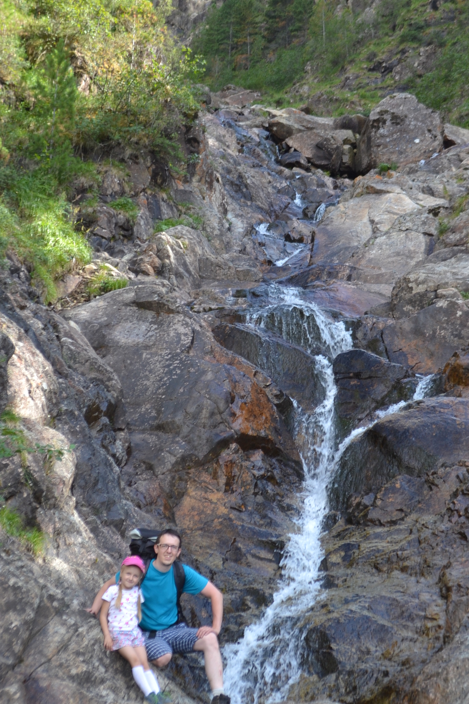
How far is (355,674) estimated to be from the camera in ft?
24.3

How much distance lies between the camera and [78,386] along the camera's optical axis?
1002cm

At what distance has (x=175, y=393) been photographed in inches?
473

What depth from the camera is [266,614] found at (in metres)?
8.82

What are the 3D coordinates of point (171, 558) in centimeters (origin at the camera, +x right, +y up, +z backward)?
(-66, -215, -595)

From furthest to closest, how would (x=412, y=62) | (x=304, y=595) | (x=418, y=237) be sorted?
1. (x=412, y=62)
2. (x=418, y=237)
3. (x=304, y=595)

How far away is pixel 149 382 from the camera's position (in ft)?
40.1

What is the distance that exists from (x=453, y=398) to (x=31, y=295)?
878 cm

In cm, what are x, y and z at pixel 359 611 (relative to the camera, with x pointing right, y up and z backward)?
(183, -379, -827)

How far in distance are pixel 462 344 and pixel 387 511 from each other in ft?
21.3

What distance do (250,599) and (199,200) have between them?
1836 centimetres

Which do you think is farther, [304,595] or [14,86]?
[14,86]

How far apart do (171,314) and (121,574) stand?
861cm

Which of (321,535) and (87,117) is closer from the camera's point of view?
(321,535)

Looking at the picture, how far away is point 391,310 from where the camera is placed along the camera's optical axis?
58.4ft

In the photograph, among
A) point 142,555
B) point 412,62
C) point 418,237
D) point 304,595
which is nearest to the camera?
point 142,555

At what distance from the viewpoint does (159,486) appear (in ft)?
34.5

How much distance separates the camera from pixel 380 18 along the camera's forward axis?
203 feet

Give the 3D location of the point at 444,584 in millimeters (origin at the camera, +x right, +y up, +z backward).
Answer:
(3126, -3456, -8423)

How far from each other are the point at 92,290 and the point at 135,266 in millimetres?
2665

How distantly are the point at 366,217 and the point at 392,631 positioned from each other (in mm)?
20704

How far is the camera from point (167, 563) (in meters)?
5.95
